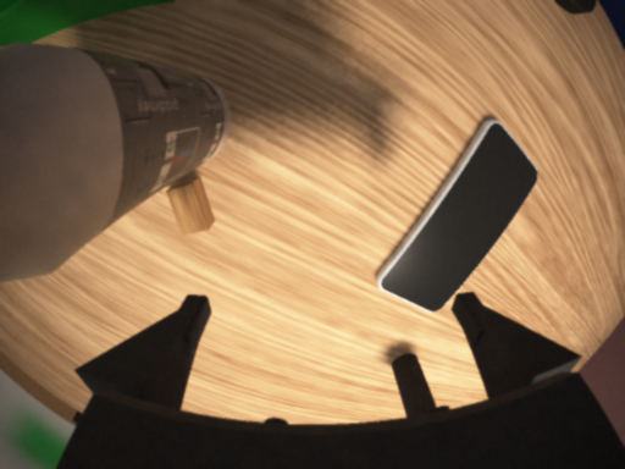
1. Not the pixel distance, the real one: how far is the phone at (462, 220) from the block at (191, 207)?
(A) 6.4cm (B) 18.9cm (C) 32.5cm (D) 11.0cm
B
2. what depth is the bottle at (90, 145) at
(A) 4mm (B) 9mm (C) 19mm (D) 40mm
D
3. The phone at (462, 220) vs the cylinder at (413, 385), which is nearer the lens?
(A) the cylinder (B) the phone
B
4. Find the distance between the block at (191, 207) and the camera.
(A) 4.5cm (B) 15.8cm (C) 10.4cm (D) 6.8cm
B
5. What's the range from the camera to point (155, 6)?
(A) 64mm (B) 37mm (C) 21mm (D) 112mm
D
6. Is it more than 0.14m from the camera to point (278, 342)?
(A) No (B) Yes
B
